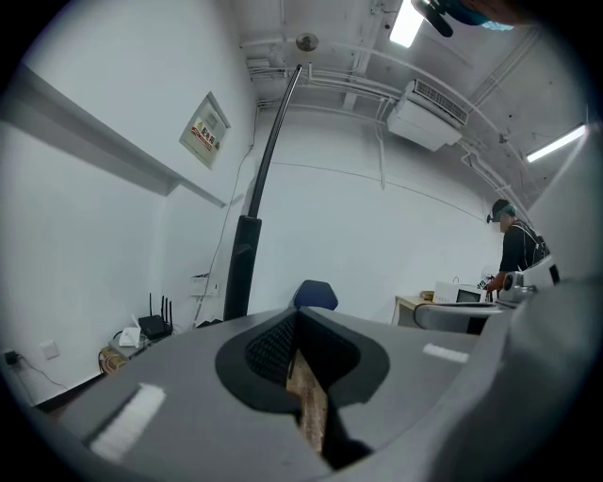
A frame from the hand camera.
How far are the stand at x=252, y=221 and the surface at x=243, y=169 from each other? ~1.80 meters
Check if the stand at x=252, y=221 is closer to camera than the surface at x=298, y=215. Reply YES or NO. YES
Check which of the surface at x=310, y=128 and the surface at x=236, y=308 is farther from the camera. The surface at x=310, y=128
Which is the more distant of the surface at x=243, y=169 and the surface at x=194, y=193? The surface at x=243, y=169
